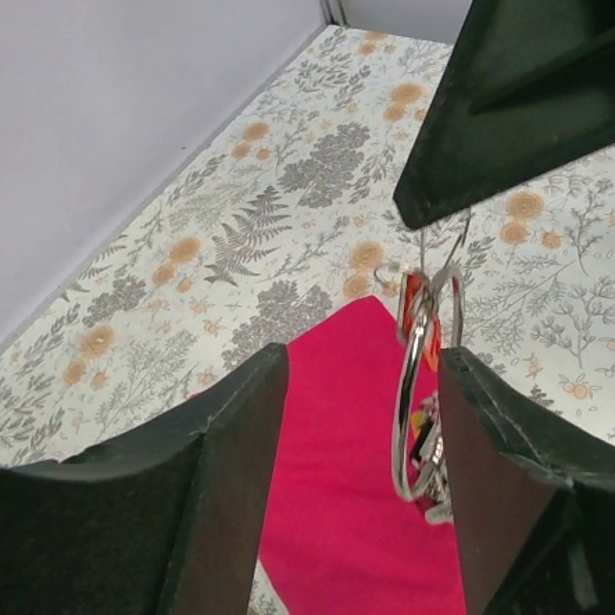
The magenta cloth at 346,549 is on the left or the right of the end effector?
left
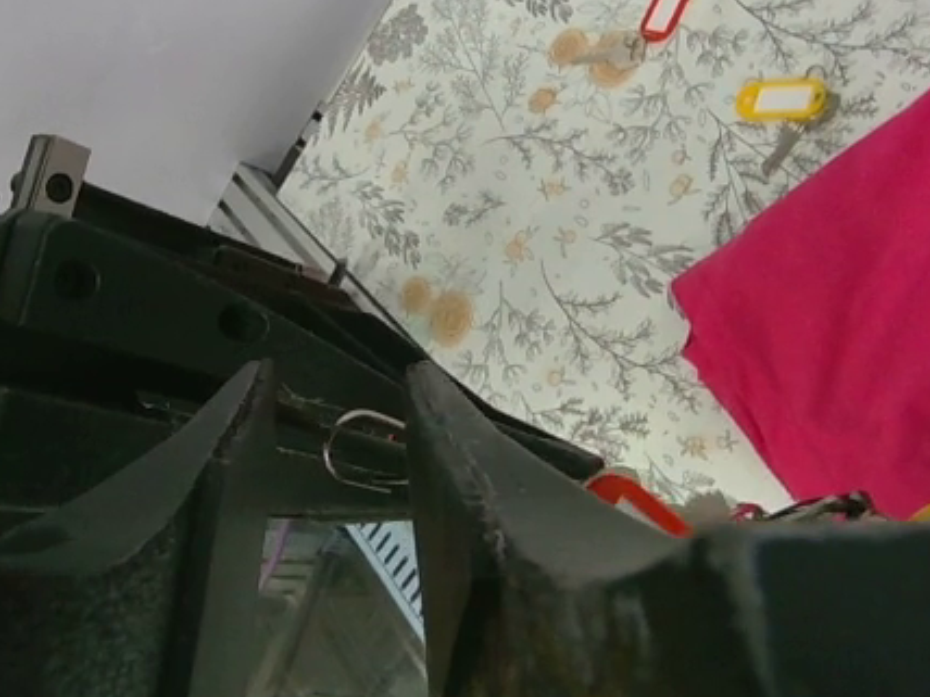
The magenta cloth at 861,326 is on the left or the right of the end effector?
right
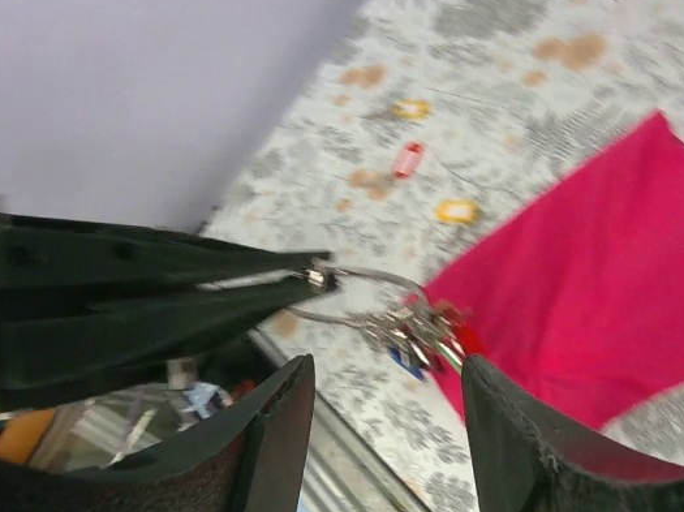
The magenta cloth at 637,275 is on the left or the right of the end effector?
right
